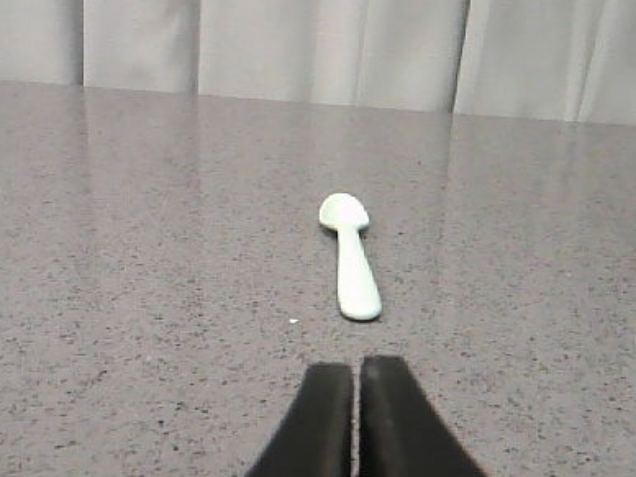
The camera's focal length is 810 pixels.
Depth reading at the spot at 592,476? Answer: about 310 millimetres
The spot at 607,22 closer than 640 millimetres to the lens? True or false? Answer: false
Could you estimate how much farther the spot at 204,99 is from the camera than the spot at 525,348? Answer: about 440 millimetres
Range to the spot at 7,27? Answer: about 845 millimetres
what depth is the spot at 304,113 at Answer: about 811 millimetres
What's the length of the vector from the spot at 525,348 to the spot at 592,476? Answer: about 95 millimetres
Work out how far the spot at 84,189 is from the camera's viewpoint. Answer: about 574 millimetres
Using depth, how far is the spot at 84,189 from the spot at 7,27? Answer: about 361 millimetres
